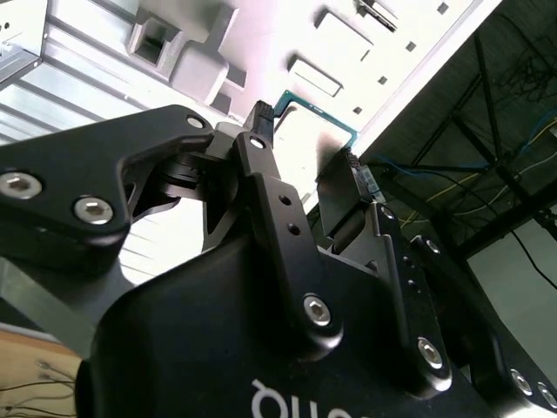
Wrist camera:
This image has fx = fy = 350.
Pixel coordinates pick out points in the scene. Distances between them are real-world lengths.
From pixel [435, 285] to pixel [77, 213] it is 107 millimetres.
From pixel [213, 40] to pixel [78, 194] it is 190 millimetres.
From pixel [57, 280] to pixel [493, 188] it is 1750 millimetres.
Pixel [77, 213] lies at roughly 64 millimetres from the camera.
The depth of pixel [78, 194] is 67 millimetres.
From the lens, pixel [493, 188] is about 1500 millimetres away.
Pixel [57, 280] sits 63 millimetres from the camera.
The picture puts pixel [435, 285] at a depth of 115 millimetres.
